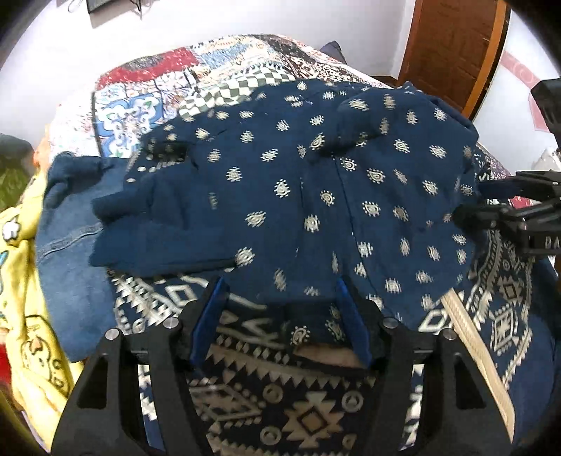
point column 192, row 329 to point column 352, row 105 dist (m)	0.15
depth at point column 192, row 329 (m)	0.07
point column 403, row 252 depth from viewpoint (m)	0.11
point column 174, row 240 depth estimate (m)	0.12
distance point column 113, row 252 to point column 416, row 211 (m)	0.20
